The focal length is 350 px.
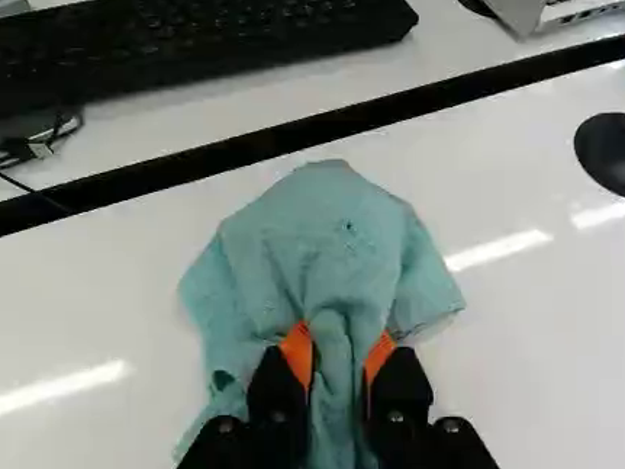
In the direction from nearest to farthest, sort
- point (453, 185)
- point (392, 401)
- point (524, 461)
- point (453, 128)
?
point (392, 401)
point (524, 461)
point (453, 185)
point (453, 128)

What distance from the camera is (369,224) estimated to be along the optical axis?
0.514ft

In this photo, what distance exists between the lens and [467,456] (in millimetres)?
100

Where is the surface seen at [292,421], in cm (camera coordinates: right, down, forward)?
(-0.7, 6.5, 11.4)

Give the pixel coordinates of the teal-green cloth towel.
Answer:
[322,246]

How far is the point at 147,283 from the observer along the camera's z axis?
0.760ft

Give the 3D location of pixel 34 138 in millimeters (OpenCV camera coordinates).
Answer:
(-210, -71, 284)

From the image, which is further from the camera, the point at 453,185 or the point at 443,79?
the point at 443,79

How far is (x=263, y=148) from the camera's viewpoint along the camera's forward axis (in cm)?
29.5

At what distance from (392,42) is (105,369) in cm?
34.4

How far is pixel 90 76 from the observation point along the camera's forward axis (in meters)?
0.291

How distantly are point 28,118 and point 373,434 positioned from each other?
339 millimetres

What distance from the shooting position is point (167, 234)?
0.251m

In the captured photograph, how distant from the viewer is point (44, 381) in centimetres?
20.3

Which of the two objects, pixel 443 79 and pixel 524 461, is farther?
pixel 443 79

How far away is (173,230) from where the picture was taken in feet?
0.829

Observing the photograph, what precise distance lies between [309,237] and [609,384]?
194 mm

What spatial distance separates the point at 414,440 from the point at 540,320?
14.3 centimetres
